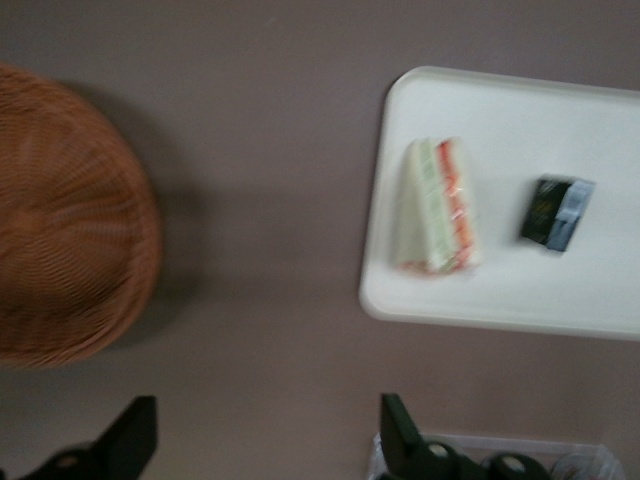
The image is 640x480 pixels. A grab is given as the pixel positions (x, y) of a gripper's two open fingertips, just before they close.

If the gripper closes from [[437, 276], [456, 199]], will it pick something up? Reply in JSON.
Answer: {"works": false, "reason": "slips"}

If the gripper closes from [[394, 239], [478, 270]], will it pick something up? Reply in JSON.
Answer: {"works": true}

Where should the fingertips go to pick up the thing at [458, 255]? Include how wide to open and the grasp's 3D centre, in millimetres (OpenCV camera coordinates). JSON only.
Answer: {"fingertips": [[403, 257], [482, 209]], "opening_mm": 84, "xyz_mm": [111, -10, 357]}

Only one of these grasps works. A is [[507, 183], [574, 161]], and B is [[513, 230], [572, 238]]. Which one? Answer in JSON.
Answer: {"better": "B", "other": "slips"}

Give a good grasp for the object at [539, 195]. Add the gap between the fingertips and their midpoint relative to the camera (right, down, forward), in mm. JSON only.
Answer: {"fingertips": [[546, 254], [570, 171]], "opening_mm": 88, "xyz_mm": [244, -32, 400]}

